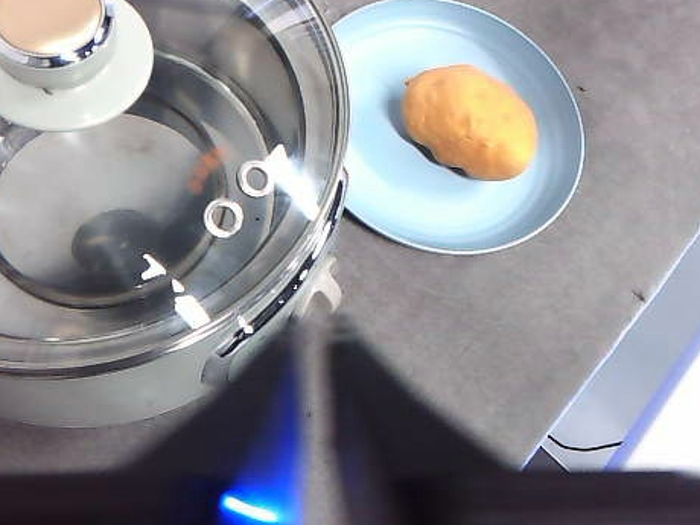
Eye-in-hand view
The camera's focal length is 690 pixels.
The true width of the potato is 2.5 inches.
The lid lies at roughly 10.6 inches from the camera.
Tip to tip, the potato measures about 3.7 inches.
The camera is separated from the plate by 18.6 inches.
